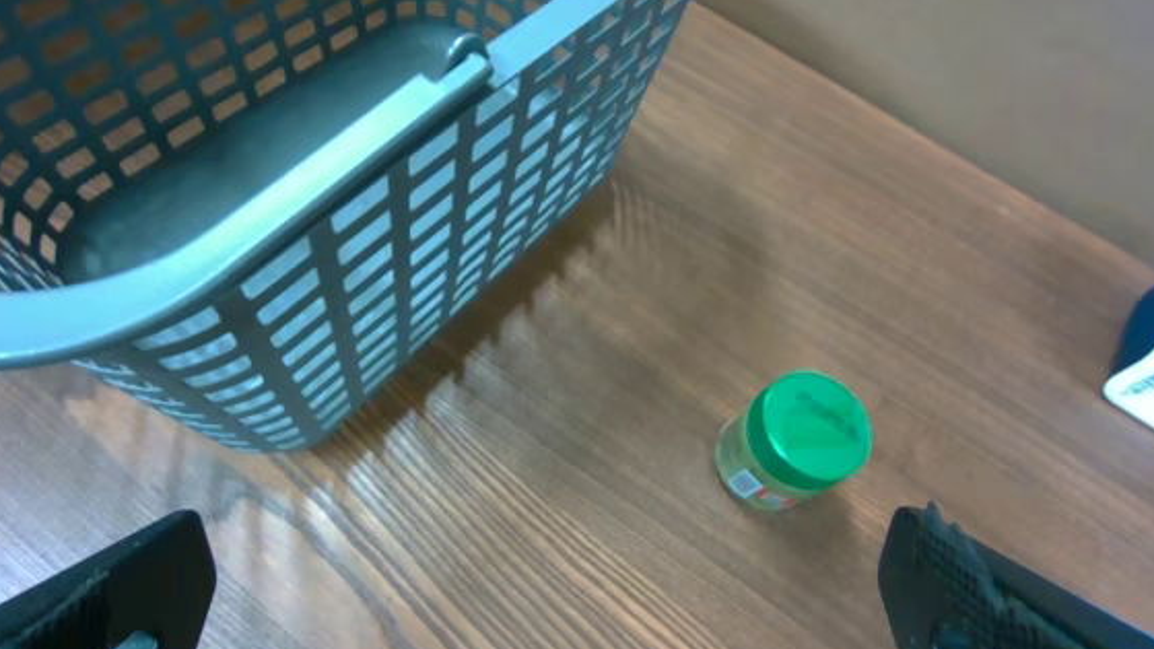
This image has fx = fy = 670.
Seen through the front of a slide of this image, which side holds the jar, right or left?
right
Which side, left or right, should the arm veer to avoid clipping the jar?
left
